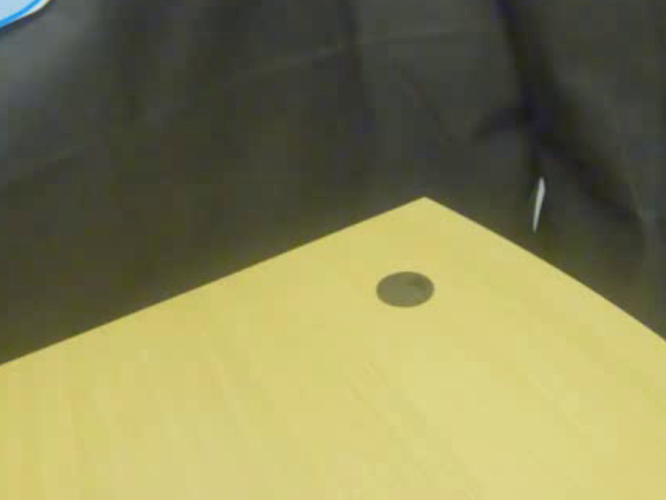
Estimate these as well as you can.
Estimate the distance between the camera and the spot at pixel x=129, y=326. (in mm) 467
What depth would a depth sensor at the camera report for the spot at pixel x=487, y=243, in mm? 519
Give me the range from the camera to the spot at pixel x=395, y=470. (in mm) 285
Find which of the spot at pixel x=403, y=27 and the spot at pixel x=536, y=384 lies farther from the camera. spot at pixel x=403, y=27
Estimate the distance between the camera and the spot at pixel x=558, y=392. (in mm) 330
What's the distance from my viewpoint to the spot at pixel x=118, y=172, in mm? 517
